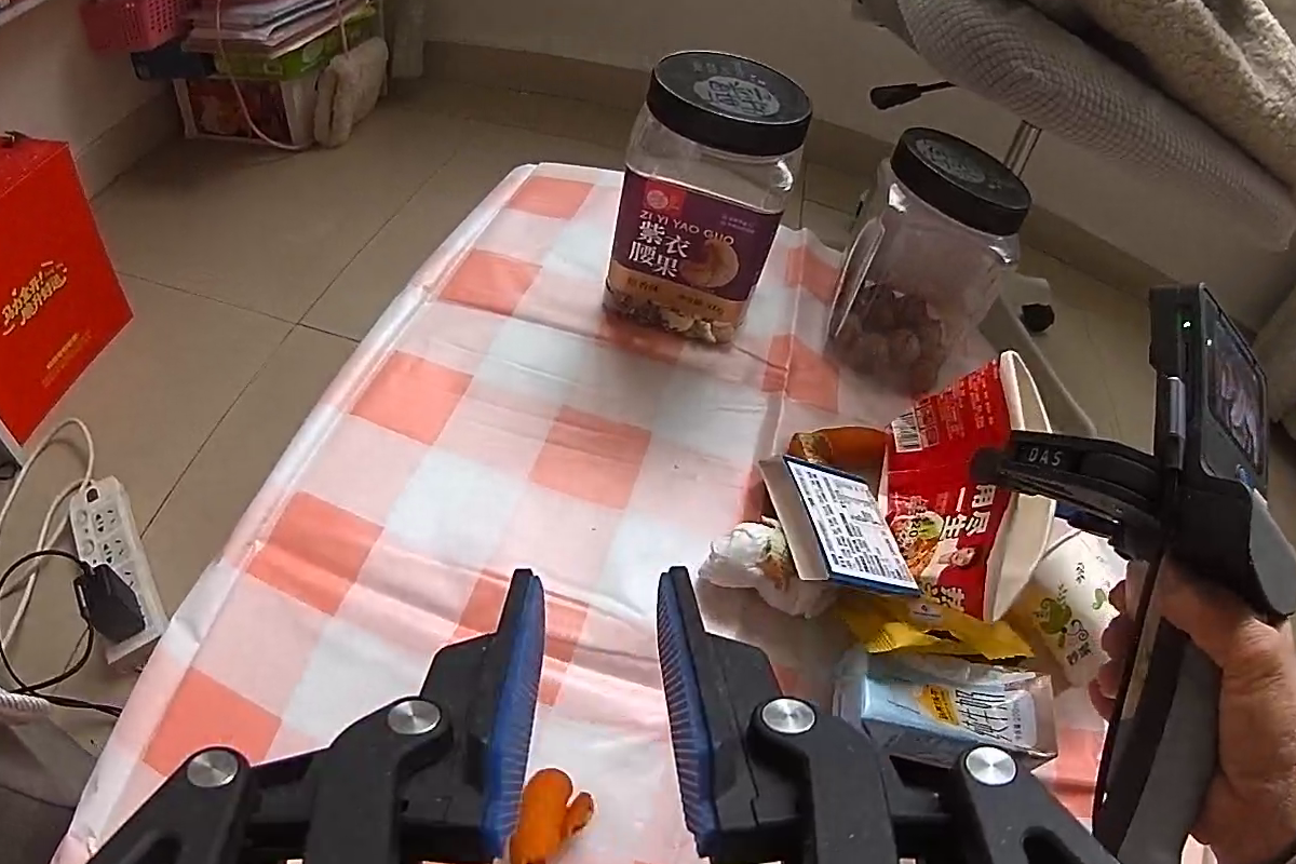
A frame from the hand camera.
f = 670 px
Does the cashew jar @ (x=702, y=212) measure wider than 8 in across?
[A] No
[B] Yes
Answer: [A]
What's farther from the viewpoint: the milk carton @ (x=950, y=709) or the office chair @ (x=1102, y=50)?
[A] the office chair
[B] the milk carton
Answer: [A]
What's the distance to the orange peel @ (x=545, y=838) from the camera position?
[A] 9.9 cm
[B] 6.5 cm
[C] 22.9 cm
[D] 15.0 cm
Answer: [C]
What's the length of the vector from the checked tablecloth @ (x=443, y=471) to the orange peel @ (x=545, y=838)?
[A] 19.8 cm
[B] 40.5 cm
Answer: [A]
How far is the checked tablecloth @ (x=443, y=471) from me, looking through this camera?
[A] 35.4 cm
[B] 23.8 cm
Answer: [A]
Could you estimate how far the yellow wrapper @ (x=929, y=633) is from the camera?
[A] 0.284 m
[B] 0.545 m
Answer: [A]
